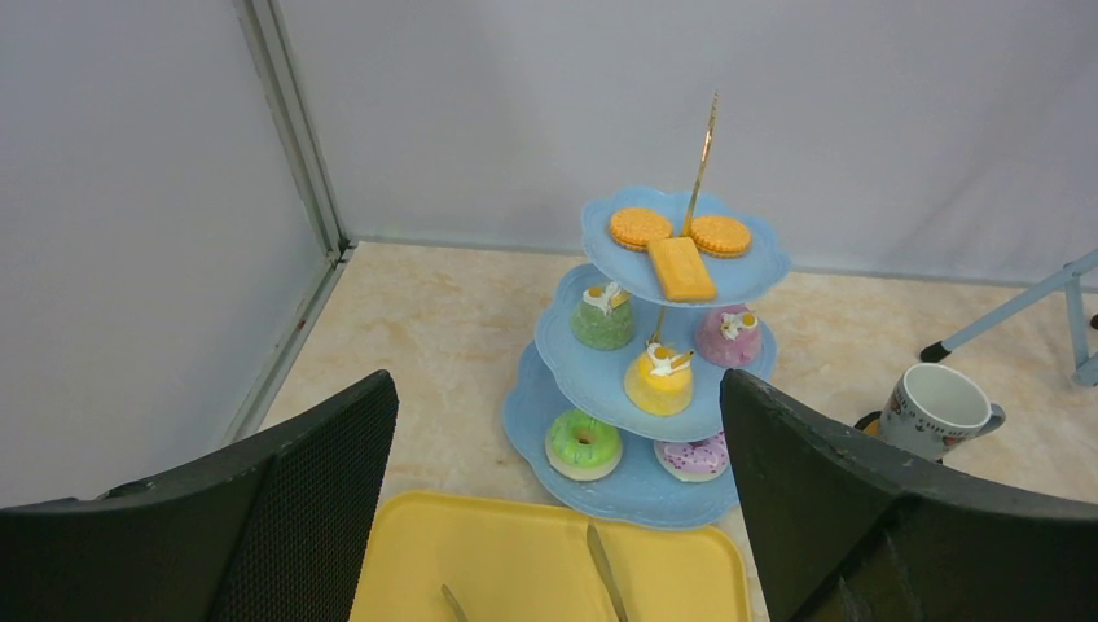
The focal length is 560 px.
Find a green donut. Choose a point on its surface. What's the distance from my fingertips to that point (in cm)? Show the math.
Where the fingertips would meet: pixel (558, 384), depth ≈ 14.9 cm
Green donut: pixel (584, 441), depth ≈ 50.1 cm
Ahead = object depth − fingertip depth = 50.1 − 14.9 = 35.2 cm
Right of the fingertips ≈ 2.4 cm
Down from the fingertips ≈ 9.7 cm
Total distance = √(ahead² + right² + down²) = √(35.2² + 2.4² + 9.7²) = 36.6 cm
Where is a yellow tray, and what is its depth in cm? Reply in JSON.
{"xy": [501, 550], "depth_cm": 45.7}
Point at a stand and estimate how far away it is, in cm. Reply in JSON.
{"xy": [1064, 279], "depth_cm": 50.9}
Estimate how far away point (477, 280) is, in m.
0.701
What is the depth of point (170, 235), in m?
0.492
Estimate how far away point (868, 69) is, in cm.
58.4
